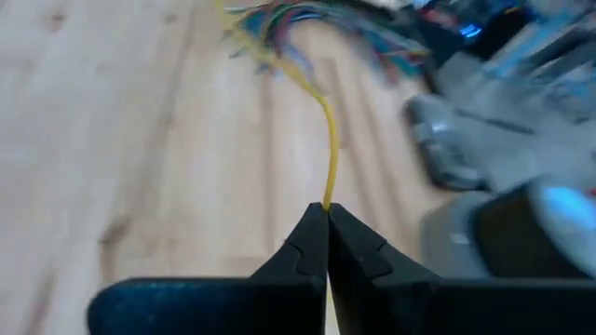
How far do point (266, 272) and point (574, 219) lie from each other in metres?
0.343

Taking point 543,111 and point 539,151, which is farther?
point 543,111

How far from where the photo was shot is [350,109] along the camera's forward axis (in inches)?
16.58

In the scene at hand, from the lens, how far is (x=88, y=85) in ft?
0.933

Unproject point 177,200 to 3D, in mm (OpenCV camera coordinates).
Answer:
(-102, 31, 259)

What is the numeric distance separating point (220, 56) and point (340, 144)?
0.610 ft

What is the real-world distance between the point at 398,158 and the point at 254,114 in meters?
0.199

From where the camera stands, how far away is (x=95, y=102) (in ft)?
0.912

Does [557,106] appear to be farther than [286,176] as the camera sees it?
Yes

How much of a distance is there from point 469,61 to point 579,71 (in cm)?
128.0

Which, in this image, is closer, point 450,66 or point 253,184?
point 253,184

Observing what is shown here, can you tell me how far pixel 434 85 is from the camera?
52.1cm

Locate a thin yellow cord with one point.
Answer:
[331, 159]

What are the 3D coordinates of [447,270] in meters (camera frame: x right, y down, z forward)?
(0.150, 0.105, 0.300)

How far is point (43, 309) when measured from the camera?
18.9cm

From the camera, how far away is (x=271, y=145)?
0.332m

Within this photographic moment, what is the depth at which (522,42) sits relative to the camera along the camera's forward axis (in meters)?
2.583

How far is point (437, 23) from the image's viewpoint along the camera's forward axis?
5.966 ft
